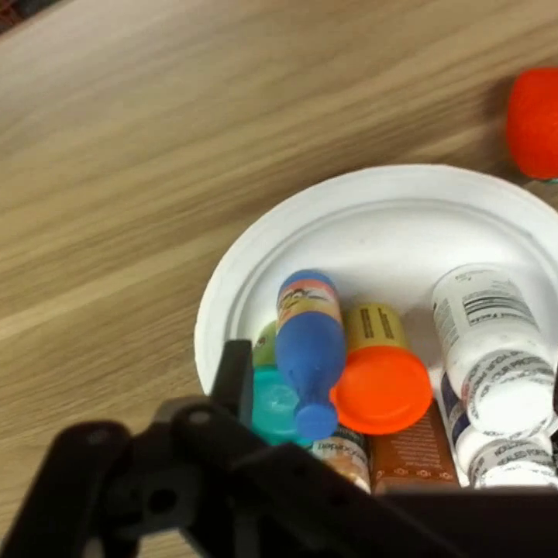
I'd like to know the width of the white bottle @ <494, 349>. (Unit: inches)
about 1.7 inches
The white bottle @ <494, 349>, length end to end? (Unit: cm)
about 8.9 centimeters
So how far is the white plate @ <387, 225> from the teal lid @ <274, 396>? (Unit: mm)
about 102 millimeters
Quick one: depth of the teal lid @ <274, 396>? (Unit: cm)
about 27.1 centimeters
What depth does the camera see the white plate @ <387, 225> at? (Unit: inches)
about 11.4 inches
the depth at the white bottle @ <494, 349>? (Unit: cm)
about 24.3 centimeters
